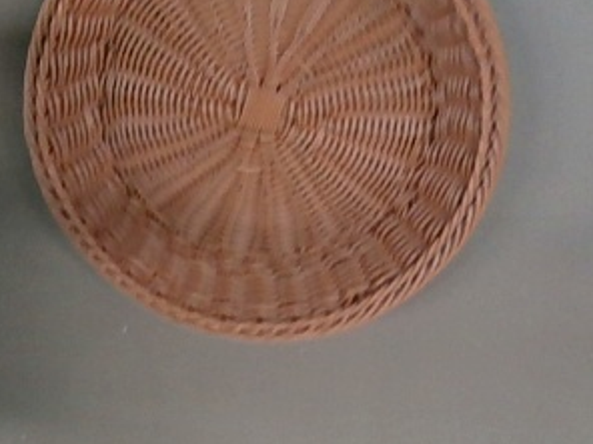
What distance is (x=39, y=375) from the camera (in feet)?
1.966

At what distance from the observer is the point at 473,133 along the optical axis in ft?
1.562

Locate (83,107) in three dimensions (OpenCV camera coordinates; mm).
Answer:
(-139, -75, 498)

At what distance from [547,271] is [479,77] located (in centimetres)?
16.9

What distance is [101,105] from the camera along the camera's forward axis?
0.508 metres

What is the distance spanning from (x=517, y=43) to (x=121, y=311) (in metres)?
0.335

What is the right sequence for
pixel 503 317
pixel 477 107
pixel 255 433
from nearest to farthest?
pixel 477 107 → pixel 503 317 → pixel 255 433

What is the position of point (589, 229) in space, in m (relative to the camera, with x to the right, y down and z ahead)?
(0.200, 0.005, 0.546)

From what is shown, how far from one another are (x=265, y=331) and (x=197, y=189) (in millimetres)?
107

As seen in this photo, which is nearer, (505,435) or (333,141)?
(333,141)

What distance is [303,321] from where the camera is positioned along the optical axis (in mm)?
515

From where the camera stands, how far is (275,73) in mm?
503

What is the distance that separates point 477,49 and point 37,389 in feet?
1.363

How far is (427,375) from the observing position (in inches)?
23.15

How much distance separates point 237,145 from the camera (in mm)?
520

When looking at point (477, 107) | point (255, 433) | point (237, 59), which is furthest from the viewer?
point (255, 433)

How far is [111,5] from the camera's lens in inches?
18.75

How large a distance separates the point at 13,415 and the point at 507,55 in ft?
1.514

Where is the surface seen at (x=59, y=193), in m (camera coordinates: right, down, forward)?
(-0.153, -0.019, 0.492)

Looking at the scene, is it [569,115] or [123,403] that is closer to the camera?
[569,115]

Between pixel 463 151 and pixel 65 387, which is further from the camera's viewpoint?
pixel 65 387

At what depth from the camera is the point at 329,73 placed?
50.1 centimetres

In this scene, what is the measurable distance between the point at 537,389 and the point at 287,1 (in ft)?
1.106
